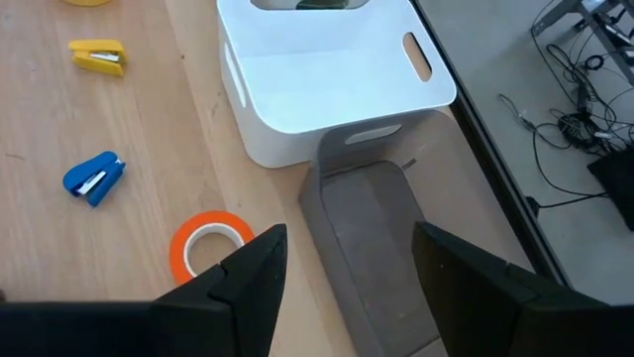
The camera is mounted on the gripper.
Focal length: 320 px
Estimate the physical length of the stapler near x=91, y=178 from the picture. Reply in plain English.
The longest measurement of the stapler near x=91, y=178 is around 38 mm.
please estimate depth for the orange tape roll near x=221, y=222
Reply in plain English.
Looking through the camera, the orange tape roll near x=221, y=222 is about 240 mm away.
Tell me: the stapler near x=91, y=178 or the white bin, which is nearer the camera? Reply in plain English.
Checking the stapler near x=91, y=178 against the white bin, the one with less depth is the stapler.
